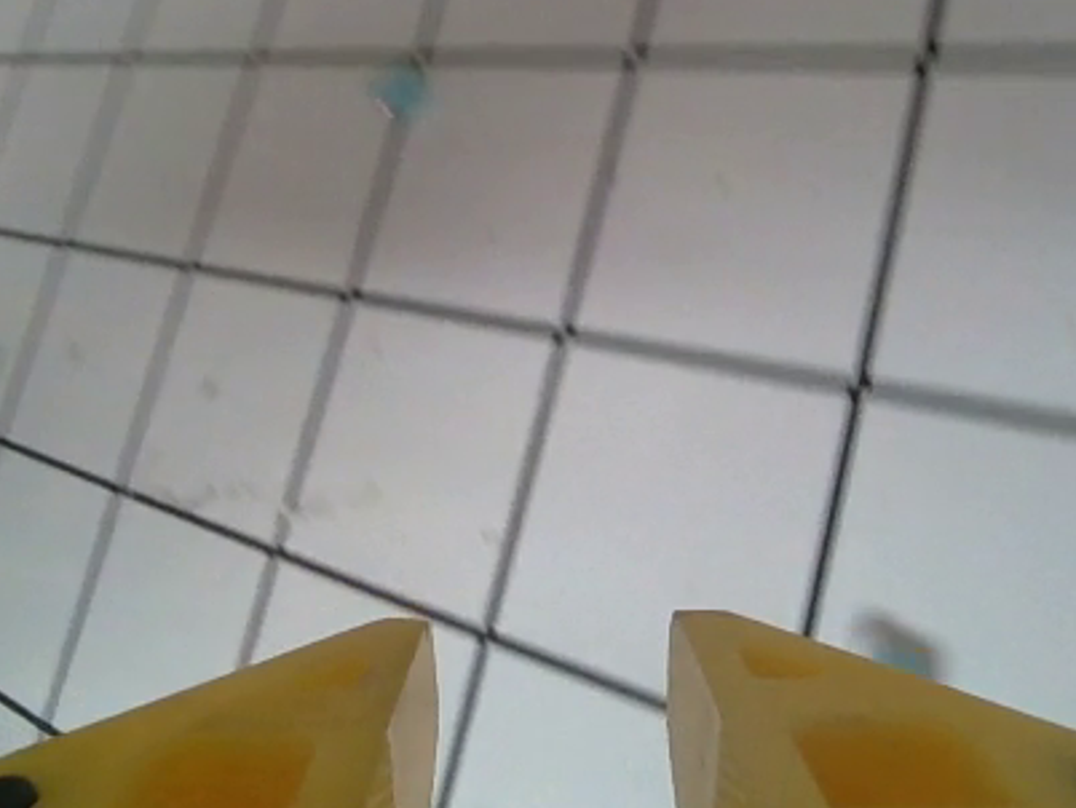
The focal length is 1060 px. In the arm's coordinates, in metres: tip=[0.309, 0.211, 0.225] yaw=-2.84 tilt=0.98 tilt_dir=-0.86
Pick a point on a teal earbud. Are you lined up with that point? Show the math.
Teal earbud: at (400, 94)
Going straight down, the gripper lands at: (997, 699)
Offset right in the image ≈ -0.183 m
Offset up in the image ≈ 0.231 m
Image right, in the arm's axes = (cos(yaw), sin(yaw)) = (cos(-2.84), sin(-2.84)) = (-0.955, -0.297)
Image up, in the arm's axes = (-sin(yaw), cos(yaw)) = (0.297, -0.955)
Move = offset right × image right + offset up × image up = -0.183 × (-0.955, -0.297) + 0.231 × (0.297, -0.955) = (0.243, -0.166) m
Target = tip + move = (0.309, 0.211) + (0.243, -0.166) = (0.552, 0.045) m
Distance to move = √(0.243² + (-0.166)²) = 0.294 m
Lined up (within 0.02 m)? 0.294 ≥ 0.02, so no
